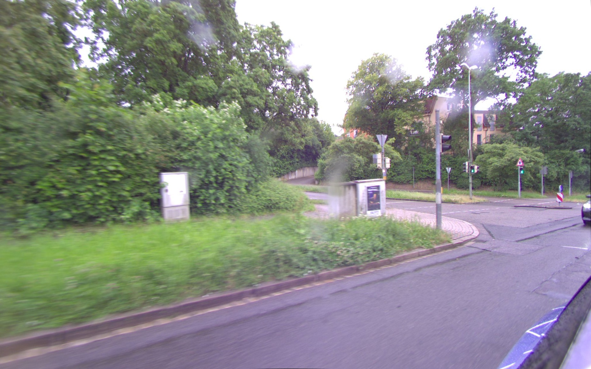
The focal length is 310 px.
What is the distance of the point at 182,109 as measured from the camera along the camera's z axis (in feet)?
34.9

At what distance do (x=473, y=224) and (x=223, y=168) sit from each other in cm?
893

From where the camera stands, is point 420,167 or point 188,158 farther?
point 420,167

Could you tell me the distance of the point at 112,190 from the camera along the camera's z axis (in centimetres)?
800

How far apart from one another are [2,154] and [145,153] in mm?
2903

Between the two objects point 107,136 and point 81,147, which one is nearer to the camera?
point 81,147

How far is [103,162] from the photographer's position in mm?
7751

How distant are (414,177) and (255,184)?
35918 mm

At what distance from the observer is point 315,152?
192 feet

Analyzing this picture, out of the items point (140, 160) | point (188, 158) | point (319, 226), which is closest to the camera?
point (319, 226)

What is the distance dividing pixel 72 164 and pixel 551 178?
167ft

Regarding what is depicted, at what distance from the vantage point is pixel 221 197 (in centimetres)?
979

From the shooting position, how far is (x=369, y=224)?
679 centimetres

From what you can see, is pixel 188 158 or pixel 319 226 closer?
pixel 319 226

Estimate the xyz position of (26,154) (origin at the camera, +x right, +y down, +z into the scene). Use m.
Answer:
(-6.02, -0.58, 6.93)

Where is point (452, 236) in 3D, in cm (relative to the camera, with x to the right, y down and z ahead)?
(415, 138, 784)

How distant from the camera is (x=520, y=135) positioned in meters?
43.6

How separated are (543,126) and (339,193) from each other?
50.4 m

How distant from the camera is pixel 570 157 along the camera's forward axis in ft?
131

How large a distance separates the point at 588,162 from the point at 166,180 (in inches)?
2070

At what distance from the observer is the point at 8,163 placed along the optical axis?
679 cm

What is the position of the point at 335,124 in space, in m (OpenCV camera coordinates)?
(6.68, -8.27, 46.63)

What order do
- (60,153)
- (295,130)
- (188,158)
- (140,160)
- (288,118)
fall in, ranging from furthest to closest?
1. (288,118)
2. (295,130)
3. (188,158)
4. (140,160)
5. (60,153)
